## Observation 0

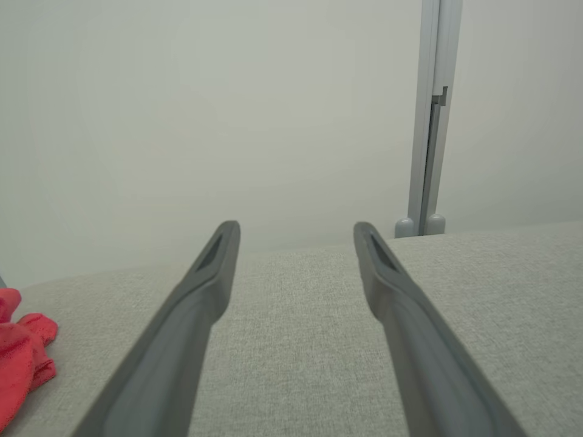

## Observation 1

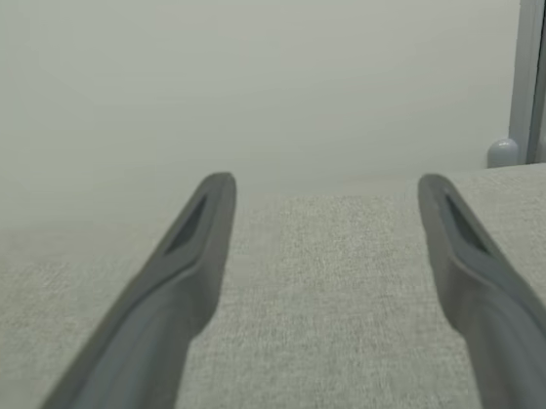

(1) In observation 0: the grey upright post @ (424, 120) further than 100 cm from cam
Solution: no
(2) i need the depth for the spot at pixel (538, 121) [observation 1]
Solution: It's roughly 56.7 cm from the lens.
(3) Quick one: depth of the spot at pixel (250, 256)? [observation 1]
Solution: Estimated at 26.3 cm.
